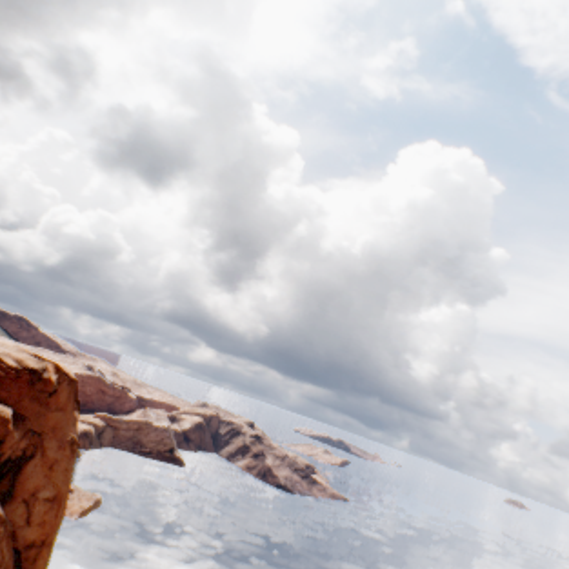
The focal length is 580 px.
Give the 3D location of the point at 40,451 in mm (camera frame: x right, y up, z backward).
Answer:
(-22722, -15683, -54980)

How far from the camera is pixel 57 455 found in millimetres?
57036

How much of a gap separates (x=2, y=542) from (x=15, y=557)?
231 inches

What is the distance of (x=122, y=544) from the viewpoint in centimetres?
7198

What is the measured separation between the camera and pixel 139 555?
70318 mm

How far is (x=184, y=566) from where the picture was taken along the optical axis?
71737mm

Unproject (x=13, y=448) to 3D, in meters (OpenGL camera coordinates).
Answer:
(-22.98, -13.95, -50.03)

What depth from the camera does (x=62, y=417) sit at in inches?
2301

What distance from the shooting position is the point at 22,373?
2117 inches

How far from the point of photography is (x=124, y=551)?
69905mm

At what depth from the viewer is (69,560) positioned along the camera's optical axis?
62266 millimetres

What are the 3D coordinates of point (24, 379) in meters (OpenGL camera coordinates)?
(-23.53, -8.61, -53.32)

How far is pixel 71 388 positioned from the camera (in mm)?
60303
